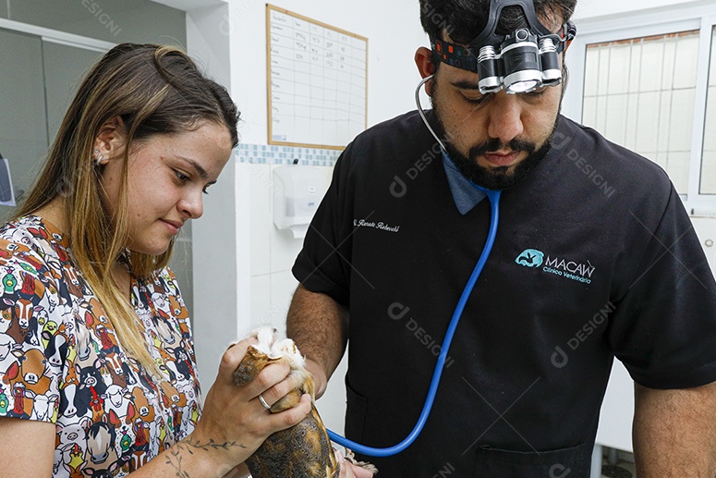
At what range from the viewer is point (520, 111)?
0.96 metres

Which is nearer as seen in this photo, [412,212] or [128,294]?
[128,294]

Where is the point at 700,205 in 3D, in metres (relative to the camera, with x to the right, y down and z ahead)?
(1.85, -0.18, 3.22)

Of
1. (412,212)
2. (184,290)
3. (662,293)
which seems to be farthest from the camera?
(184,290)

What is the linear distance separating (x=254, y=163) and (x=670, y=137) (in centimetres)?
231

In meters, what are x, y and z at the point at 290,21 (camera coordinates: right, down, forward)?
(-0.32, -1.03, 2.76)

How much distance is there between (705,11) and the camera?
3.08 metres

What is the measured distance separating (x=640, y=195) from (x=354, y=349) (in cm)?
63

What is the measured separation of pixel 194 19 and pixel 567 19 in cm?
201

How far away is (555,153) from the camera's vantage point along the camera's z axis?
1121 mm

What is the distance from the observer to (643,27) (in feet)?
10.7

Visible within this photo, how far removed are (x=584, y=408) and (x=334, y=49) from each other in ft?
7.95

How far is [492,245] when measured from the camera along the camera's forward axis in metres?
1.10

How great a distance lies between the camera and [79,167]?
0.91 meters

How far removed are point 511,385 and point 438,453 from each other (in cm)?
19

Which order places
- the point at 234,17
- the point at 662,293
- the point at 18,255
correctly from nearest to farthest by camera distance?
the point at 18,255 < the point at 662,293 < the point at 234,17

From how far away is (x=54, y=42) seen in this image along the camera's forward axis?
114 inches

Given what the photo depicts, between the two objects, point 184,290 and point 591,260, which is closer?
point 591,260

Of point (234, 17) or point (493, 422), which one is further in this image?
point (234, 17)

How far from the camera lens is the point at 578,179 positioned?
1098 mm

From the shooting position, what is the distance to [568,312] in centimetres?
106

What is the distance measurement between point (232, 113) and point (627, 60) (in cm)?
302

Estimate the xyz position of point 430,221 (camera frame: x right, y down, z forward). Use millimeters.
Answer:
(146, -35, 1177)
